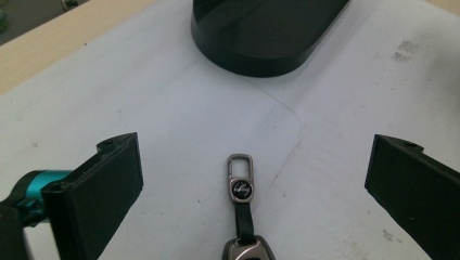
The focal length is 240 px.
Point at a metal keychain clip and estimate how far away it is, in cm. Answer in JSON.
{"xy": [240, 183], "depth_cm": 19.0}
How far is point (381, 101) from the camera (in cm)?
26.0
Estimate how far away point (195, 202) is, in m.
0.187
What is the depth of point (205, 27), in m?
0.279
